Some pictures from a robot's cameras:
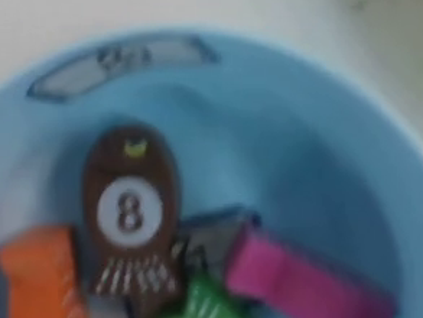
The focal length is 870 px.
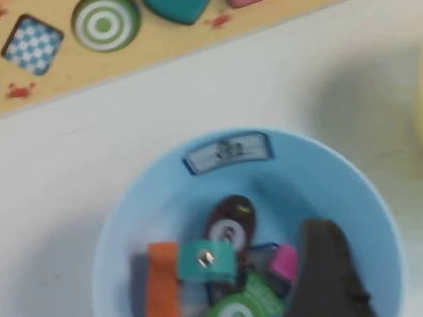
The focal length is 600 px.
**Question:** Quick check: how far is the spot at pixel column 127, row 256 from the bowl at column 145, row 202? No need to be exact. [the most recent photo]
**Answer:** About 24 mm apart.

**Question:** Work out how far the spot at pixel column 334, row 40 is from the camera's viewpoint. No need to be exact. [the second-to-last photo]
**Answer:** Its depth is about 209 mm.

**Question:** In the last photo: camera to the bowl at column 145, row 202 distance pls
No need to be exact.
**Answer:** That's 259 mm.

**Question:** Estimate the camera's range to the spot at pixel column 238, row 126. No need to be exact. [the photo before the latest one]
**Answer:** About 203 mm from the camera.

